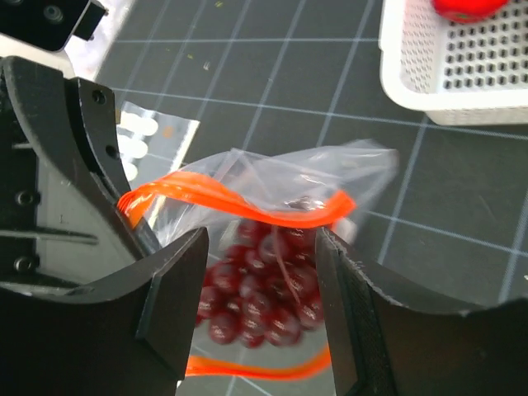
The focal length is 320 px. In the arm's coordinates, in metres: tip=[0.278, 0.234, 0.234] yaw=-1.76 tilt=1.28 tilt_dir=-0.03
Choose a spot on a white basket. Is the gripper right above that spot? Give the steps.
White basket: at (459, 73)
Where the gripper would land: (360, 284)
Error right in the picture ≈ 0.127 m
Error up in the picture ≈ 0.214 m
Picture right, in the arm's axes = (cos(yaw), sin(yaw)) = (cos(-1.76), sin(-1.76)) = (-0.188, -0.982)
Picture up, in the arm's axes = (-sin(yaw), cos(yaw)) = (0.982, -0.188)
Move = error right · picture right + error up · picture up = 0.127 · (-0.188, -0.982) + 0.214 · (0.982, -0.188) = (0.186, -0.165) m
Target = tip + move = (0.278, 0.234) + (0.186, -0.165) = (0.464, 0.069) m
Length of the move = √(0.186² + (-0.165)²) = 0.249 m
Lined up (within 0.02 m)? 0.249 ≥ 0.02, so no
